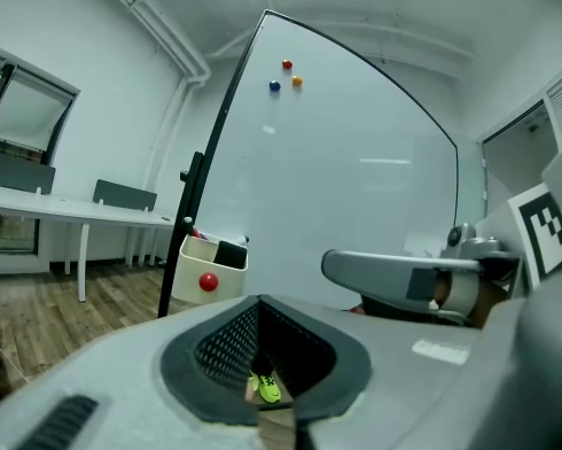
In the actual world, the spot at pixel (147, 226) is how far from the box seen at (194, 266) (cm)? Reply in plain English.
Just about 162.1 cm.
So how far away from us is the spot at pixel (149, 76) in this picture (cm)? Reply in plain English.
The camera is 125.7 cm from the spot at pixel (149, 76).
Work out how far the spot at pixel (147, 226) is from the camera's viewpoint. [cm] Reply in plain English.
Its depth is about 138.9 cm.
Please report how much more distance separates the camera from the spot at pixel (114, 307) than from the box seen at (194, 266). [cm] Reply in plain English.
By about 75.1 cm.
